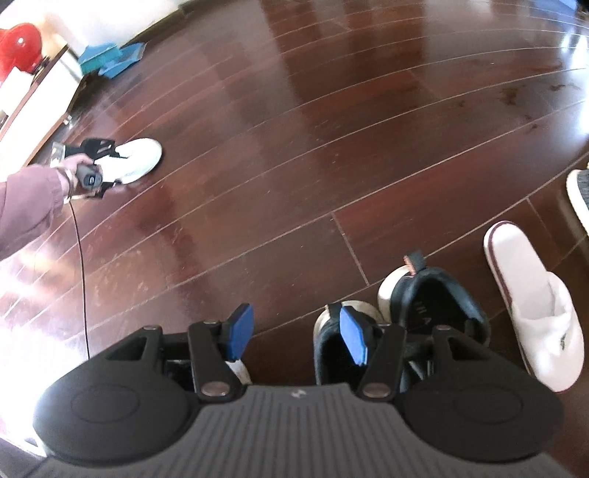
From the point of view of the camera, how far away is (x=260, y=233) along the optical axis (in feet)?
1.08

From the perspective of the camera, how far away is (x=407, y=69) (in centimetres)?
38.1

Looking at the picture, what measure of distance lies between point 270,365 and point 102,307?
0.985 ft

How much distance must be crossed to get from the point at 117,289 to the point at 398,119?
49.7 cm

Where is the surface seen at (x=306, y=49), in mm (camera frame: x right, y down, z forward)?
(15, -404, 453)

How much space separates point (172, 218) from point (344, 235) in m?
0.25

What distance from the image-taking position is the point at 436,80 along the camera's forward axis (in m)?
0.36

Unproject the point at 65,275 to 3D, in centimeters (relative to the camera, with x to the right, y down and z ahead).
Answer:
(-47.4, 6.0, 39.9)

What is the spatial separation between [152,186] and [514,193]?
1.800 ft

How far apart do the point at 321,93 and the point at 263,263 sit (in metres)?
0.29

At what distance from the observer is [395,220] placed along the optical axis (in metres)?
0.30

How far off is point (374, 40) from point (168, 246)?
0.55 metres

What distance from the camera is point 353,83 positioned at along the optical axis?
0.39 metres

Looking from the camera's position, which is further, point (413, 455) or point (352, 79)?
point (352, 79)

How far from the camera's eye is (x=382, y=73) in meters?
0.39

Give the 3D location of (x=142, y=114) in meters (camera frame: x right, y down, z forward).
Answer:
(-0.370, -0.310, 0.511)

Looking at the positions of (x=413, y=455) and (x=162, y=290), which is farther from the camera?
(x=162, y=290)

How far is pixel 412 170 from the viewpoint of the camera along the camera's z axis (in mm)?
315

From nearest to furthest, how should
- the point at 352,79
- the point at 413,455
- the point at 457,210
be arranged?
the point at 413,455 → the point at 457,210 → the point at 352,79

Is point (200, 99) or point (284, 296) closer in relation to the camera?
point (284, 296)

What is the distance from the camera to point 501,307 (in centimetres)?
24.1

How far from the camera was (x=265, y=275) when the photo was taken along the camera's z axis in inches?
12.22

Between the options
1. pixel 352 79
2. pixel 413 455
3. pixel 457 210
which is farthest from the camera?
pixel 352 79
